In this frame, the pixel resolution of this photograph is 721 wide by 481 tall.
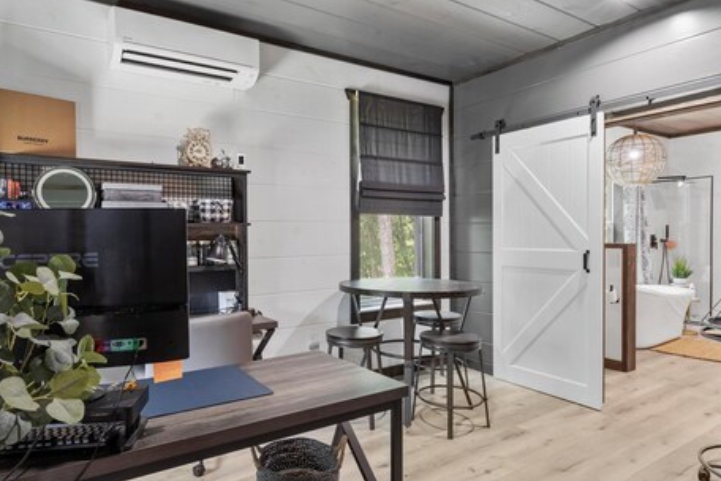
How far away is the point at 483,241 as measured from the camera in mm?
4438

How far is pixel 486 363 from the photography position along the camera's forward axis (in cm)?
442

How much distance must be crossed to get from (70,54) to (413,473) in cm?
318

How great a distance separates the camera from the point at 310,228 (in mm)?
3805

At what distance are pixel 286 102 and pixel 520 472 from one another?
2.94 m

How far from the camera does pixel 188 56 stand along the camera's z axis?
3.04 metres

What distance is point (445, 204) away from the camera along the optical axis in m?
4.68

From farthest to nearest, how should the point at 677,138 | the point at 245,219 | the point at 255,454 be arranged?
1. the point at 677,138
2. the point at 245,219
3. the point at 255,454

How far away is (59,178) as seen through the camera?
2.51 meters

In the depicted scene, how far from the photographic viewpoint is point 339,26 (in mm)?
3442

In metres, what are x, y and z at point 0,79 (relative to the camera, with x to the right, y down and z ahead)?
(-2.06, -0.92, 2.59)

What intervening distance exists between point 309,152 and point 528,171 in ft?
5.89

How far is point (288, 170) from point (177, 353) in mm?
2669

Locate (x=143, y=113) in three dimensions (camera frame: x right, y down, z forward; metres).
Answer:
(-1.45, -0.85, 3.07)

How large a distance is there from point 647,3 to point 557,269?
187 cm

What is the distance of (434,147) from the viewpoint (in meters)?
4.56

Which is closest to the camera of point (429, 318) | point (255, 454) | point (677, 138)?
point (255, 454)

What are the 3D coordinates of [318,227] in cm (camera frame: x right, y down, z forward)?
(-35, -11, 385)

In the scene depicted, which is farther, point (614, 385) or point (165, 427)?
point (614, 385)

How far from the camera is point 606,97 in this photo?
3.58 m

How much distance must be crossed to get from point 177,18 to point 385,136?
189cm

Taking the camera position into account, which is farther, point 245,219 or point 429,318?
point 429,318

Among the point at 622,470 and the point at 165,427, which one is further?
the point at 622,470
